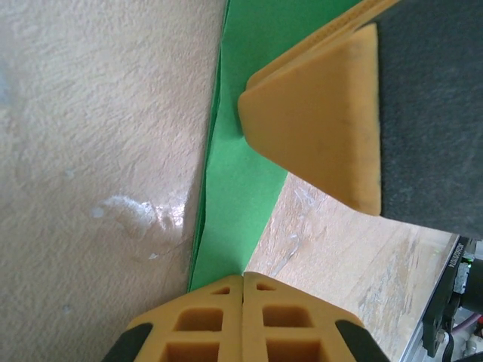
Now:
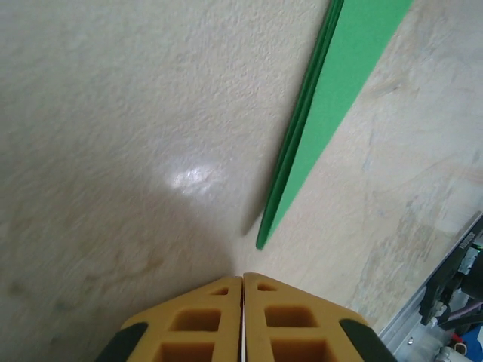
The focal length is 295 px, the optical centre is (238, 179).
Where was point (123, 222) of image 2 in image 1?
out of view
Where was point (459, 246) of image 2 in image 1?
[449, 265]
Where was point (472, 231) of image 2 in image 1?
[459, 243]
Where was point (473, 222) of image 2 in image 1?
[459, 232]
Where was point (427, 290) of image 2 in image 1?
[425, 326]
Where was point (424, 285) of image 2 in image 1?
[420, 321]
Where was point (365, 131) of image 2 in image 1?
hidden
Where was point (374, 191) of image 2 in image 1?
hidden
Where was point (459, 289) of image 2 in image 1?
[460, 308]
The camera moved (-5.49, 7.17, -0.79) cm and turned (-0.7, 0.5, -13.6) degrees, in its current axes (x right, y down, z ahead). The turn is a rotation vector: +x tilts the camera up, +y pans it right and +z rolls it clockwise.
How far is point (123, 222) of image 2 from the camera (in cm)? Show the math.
Same point in image 1: out of view, so can't triangulate
Depth ≈ 6.4 cm
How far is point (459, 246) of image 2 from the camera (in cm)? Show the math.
Same point in image 1: (449, 265)
Lens distortion: small
Corrected for the turn = (449, 265) rotated by (0.7, -0.5, 13.6) degrees = (419, 307)
Disparity in y = 307 - 246 = 61 px
Pixels from centre = 307 - 179 = 128 px
Depth = (focal length × move down - pixels from centre × move ahead) / disparity = (295 × 7.17 - 128 × (-0.79)) / 61 = (2115.15 - (-101.12)) / 61 = 2216.27 / 61 = 36.3 cm
